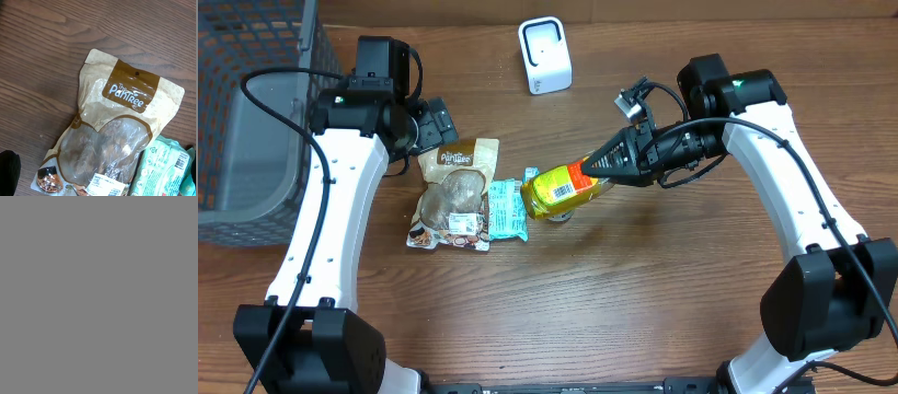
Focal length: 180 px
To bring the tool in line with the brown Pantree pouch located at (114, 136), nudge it right.
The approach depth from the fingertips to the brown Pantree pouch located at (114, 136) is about 12.7 cm.
